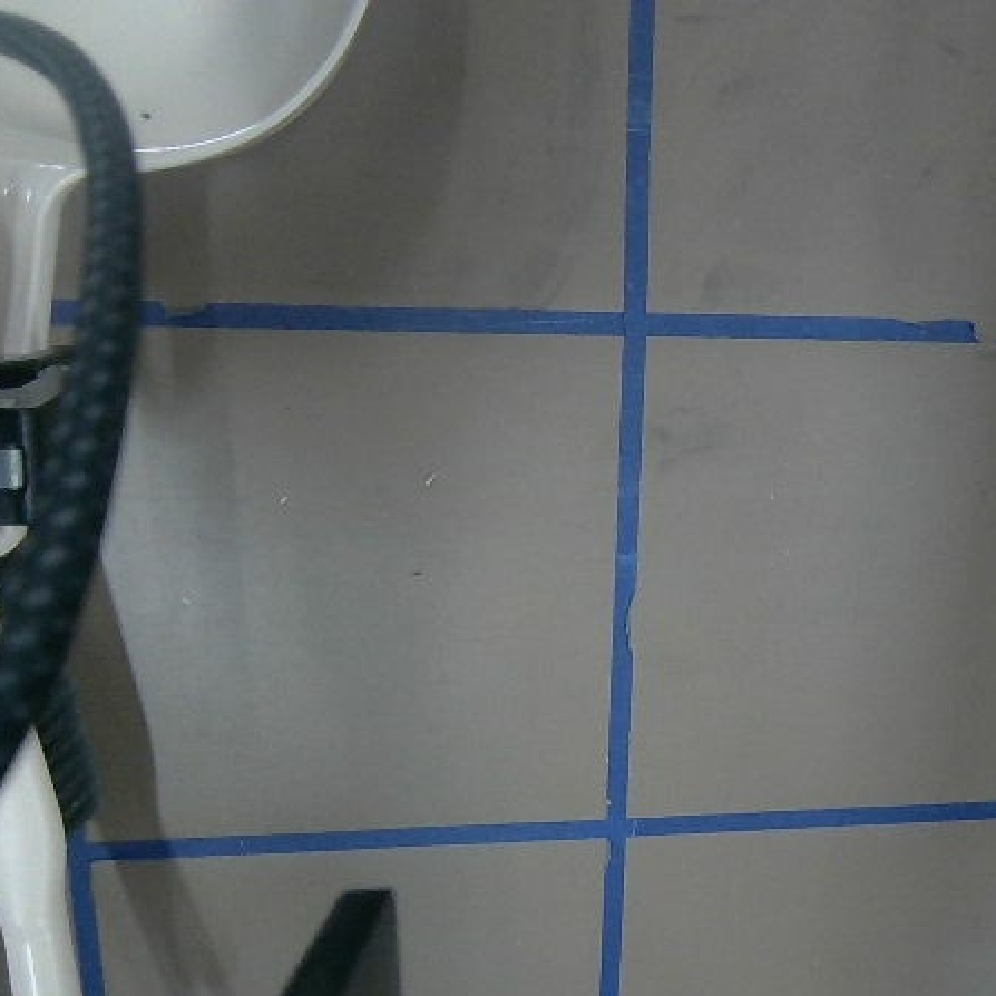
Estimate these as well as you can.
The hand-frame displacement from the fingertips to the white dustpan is 17.3cm to the left, 21.0cm up and 24.9cm forward.
